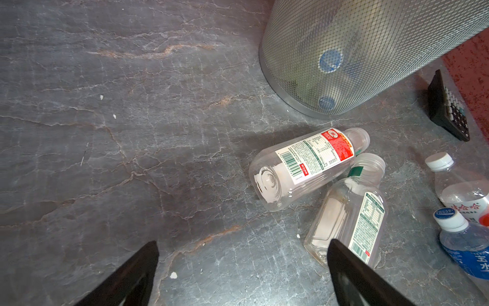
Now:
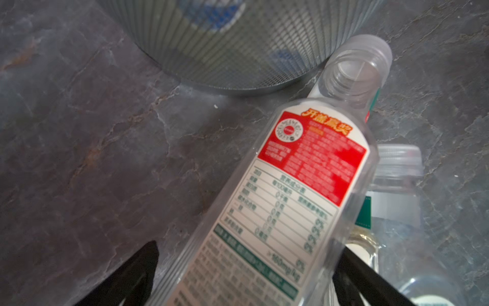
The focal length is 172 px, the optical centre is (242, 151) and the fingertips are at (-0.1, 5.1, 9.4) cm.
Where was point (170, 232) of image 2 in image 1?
[252, 153]
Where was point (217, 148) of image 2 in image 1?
[284, 128]
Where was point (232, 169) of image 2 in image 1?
[289, 140]
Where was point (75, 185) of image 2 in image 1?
[211, 109]
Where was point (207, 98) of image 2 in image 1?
[284, 105]
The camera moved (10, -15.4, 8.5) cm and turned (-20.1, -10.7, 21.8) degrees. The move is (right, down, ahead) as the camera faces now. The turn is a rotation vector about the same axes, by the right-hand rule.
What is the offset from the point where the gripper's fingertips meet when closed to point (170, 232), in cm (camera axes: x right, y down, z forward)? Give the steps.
Match in image 1: (252, 153)
Lens distortion: small
Corrected for the turn = (252, 153) rotated by (20.1, 10.7, -21.8) degrees = (274, 80)
Disparity in y = 80 - 232 = -152 px
Pixels from centre = 80 - 151 = -71 px
Depth = (focal length * move down - pixels from centre * move ahead) / disparity = (172 * (-15.4) - (-71) * 8.5) / (-152) = (-2648.8 - (-603.5)) / (-152) = -2045.3 / (-152) = 13.5 cm
Right of the camera ≈ -5.7 cm
Down from the camera ≈ 5.9 cm
Offset = (right, down, depth) - fingertips = (-5.7, 5.9, 13.5) - (-0.1, 5.1, 9.4) = (-5.6, 0.8, 4.1) cm
Between the fingers? no
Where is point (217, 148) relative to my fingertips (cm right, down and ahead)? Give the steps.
Match in image 1: (284, 128)
Lens distortion: small
Corrected for the turn = (284, 128) rotated by (20.1, 10.7, -21.8) degrees = (301, 33)
Disparity in y = 33 - 148 = -115 px
Pixels from centre = 33 - 151 = -118 px
Depth = (focal length * move down - pixels from centre * move ahead) / disparity = (172 * (-15.4) - (-118) * 8.5) / (-115) = (-2648.8 - (-1003)) / (-115) = -1645.8 / (-115) = 14.3 cm
Right of the camera = (x - centre x) * depth / focal length = (217 - 242) * 14.3 / 172 = -2.1 cm
Down from the camera = (y - centre y) * depth / focal length = (148 - 151) * 14.3 / 172 = -0.2 cm
Offset = (right, down, depth) - fingertips = (-2.1, -0.2, 14.3) - (-0.1, 5.1, 9.4) = (-2.0, -5.3, 4.9) cm
Between the fingers? no
